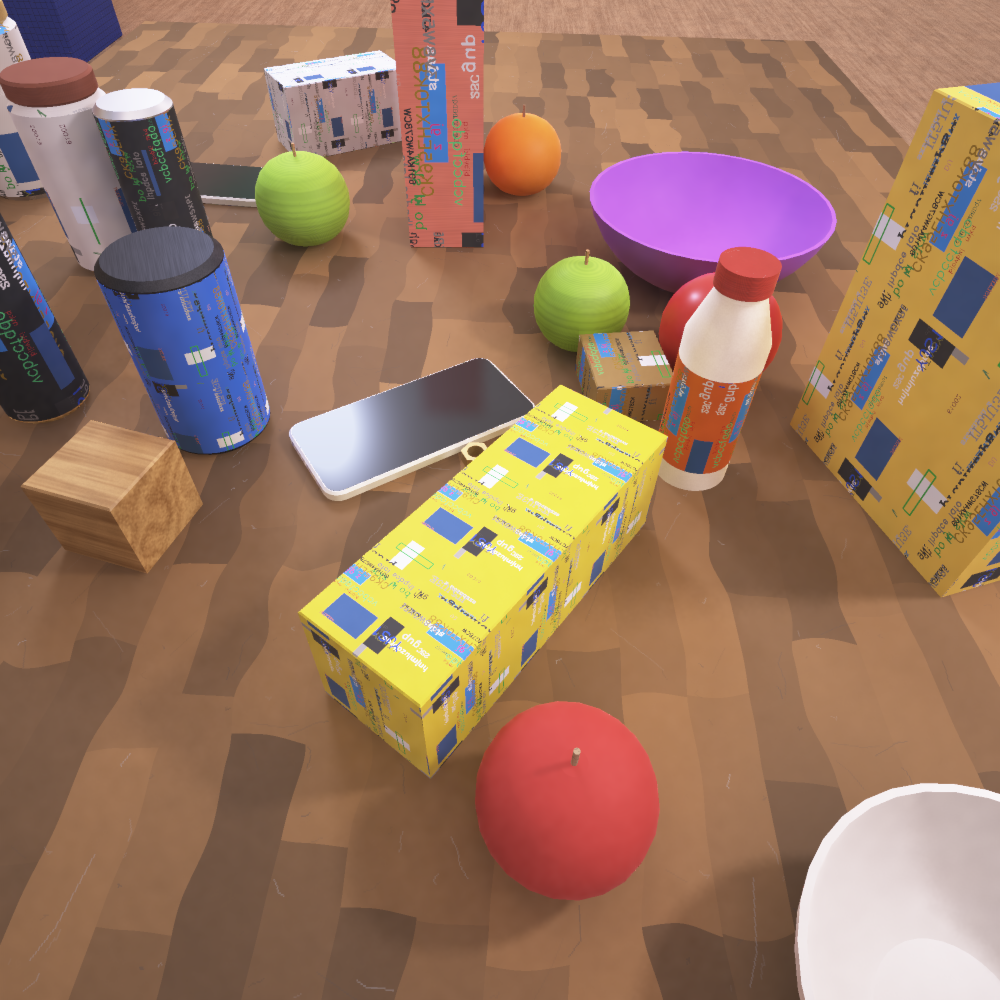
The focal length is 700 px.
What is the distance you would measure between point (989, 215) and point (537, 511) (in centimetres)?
23.8

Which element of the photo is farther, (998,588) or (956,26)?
(956,26)

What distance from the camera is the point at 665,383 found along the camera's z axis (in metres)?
0.454

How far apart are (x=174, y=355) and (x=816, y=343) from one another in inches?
17.73

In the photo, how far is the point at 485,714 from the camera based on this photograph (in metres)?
0.333

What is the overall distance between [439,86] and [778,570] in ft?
1.403

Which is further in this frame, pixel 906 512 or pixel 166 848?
pixel 906 512

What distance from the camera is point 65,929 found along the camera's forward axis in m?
0.271

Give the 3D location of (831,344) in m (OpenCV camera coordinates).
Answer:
(0.198, -0.093, 0.421)

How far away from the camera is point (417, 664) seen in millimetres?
271

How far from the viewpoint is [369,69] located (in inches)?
28.68

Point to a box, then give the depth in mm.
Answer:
(482, 574), 300 mm

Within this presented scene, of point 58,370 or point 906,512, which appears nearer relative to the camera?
point 906,512

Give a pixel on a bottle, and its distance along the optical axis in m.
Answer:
(718, 369), 0.366 m

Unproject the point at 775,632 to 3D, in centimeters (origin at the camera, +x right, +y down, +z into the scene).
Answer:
(14.3, 6.9, 36.6)

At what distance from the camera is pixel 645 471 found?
1.177 feet

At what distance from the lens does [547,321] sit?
496 mm

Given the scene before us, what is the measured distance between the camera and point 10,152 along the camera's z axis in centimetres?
63.7

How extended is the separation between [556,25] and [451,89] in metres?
3.419
